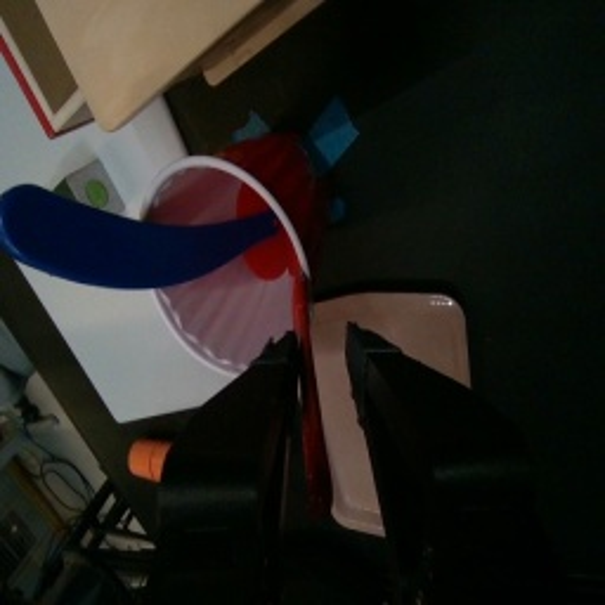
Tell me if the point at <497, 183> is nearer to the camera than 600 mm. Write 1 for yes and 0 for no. 1
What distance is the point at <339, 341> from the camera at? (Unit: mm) 316 mm
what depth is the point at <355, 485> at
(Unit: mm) 380 mm
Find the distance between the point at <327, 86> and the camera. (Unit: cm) 24.3 cm
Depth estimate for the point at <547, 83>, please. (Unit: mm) 205 mm
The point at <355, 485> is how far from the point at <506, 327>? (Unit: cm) 19.4 cm
